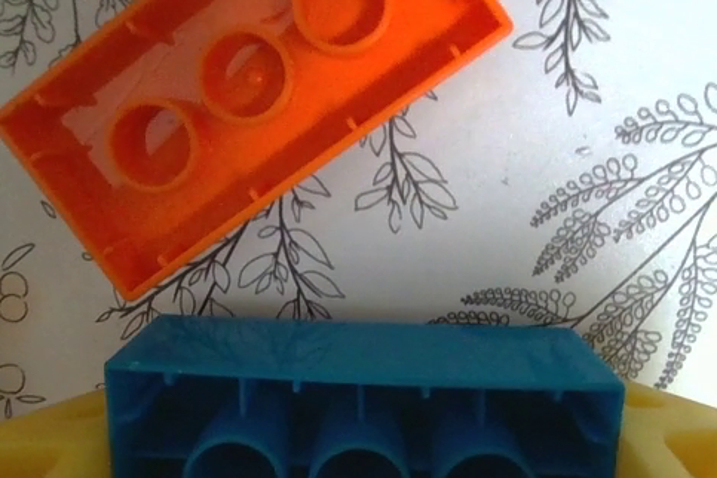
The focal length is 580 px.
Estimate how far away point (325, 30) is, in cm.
8.3
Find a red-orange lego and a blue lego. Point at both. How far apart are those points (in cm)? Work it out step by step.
Red-orange lego: at (336, 0), depth ≈ 8.2 cm
Blue lego: at (263, 434), depth ≈ 7.1 cm
Difference across the image ≈ 5.8 cm
Depth difference = 8.2 - 7.1 = 1.1 cm
Distance = sqrt(difference across the image^2 + depth difference^2) = sqrt(5.8^2 + 1.1^2) = 5.9 cm
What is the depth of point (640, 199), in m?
0.088
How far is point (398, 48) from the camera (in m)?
0.083
